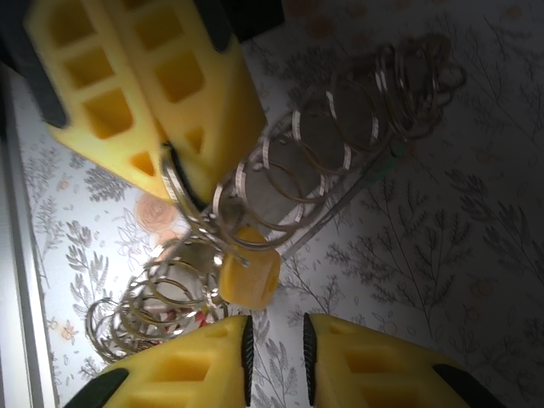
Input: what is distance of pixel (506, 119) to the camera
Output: 26.0 centimeters
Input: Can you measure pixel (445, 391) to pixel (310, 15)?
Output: 35.2 centimeters
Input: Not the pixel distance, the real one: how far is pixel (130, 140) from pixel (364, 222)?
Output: 20.2 centimeters
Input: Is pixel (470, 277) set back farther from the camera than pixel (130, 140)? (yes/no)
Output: yes
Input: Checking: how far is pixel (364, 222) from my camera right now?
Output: 25.0 centimeters
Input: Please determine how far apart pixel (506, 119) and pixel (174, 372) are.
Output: 29.9 centimeters
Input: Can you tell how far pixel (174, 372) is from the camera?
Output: 7.0 centimeters
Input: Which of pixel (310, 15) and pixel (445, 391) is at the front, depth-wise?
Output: pixel (445, 391)
